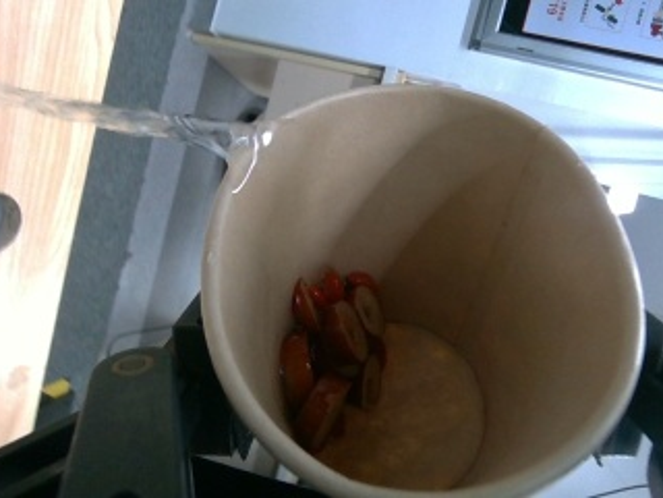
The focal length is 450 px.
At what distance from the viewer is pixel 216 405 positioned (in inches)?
3.08

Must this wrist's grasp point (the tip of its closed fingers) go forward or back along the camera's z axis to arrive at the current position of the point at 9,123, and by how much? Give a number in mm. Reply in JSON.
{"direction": "forward", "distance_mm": 247}

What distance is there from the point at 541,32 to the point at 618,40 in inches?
8.47

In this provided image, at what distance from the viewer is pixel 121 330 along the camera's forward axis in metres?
1.57

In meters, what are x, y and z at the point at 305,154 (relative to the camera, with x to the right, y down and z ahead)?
(-0.005, -0.019, 0.091)

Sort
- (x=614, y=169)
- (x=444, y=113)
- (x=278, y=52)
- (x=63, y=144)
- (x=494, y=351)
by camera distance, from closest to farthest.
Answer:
(x=444, y=113) < (x=494, y=351) < (x=63, y=144) < (x=278, y=52) < (x=614, y=169)

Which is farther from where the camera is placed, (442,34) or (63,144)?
(442,34)

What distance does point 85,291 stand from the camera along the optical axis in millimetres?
1358

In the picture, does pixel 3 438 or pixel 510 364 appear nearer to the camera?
pixel 510 364

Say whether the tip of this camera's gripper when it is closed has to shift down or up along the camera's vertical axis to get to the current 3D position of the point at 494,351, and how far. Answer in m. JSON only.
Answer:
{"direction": "down", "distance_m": 0.022}

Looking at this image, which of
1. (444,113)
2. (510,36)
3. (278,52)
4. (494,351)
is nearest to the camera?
(444,113)

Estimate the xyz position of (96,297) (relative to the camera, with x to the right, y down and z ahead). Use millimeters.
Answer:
(-712, 148, 1410)

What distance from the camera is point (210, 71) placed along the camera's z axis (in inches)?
65.24

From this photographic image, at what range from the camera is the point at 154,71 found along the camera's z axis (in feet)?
4.51

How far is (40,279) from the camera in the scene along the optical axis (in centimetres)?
42.8

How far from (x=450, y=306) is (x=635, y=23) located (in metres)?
1.51

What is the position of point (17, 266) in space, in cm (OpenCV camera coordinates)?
(-26.8, 1.5, 40.0)

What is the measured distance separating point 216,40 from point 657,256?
6.068 ft

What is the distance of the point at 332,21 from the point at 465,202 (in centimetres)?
146.4

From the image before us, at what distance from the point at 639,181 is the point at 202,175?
5.675 ft

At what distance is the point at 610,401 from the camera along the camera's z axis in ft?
0.21

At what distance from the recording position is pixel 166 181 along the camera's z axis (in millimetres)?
1587

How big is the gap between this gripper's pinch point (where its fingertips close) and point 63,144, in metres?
0.40

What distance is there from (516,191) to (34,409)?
1.725 ft

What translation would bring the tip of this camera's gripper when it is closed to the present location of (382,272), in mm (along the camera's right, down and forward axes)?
(0, 1, 31)

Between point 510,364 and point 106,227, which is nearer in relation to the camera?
point 510,364

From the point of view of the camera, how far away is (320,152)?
94 mm
